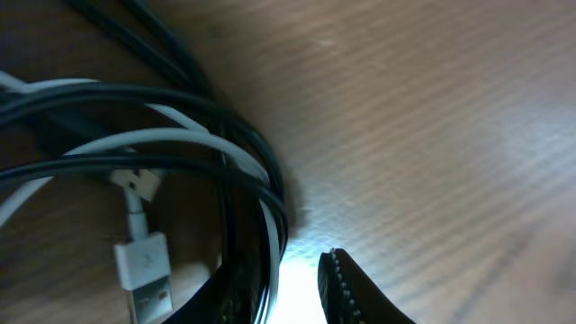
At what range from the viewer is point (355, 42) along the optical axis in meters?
0.11

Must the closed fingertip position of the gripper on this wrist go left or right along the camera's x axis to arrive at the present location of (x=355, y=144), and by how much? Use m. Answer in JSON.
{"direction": "right", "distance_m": 0.026}

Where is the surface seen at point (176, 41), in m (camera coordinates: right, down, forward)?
(-0.035, -0.037, 0.090)

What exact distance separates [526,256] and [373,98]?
0.13m

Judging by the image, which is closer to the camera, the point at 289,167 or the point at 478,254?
the point at 289,167

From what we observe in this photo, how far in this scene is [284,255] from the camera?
0.11 metres

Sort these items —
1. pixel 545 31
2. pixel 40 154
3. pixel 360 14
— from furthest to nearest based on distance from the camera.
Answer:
pixel 545 31 → pixel 360 14 → pixel 40 154

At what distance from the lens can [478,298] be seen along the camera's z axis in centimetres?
15.0

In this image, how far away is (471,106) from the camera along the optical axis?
129 millimetres

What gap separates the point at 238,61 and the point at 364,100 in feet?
0.16

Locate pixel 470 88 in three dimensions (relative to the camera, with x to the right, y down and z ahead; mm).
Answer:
(79, -32, 128)

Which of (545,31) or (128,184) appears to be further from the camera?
(545,31)

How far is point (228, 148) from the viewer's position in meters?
0.09

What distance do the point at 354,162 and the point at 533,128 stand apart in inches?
3.93

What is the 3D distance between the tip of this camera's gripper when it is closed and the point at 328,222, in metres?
0.03

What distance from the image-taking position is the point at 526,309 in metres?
0.16

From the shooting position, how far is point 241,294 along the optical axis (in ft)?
0.28

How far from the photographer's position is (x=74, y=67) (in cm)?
8.4

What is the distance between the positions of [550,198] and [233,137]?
0.17m

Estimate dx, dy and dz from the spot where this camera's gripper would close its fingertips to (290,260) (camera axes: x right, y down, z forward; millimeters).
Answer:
(1, 5, 19)

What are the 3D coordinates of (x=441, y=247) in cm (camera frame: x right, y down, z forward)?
(7.1, 4.0, 13.7)

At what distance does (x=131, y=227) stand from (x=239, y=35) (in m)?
0.07

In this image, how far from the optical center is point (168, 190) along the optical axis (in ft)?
0.32

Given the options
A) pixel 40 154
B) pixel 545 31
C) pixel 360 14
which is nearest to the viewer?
pixel 40 154

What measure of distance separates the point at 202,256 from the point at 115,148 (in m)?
0.05

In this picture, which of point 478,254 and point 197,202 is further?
point 478,254

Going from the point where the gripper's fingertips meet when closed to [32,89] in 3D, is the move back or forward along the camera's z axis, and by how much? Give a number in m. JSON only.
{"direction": "back", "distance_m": 0.018}
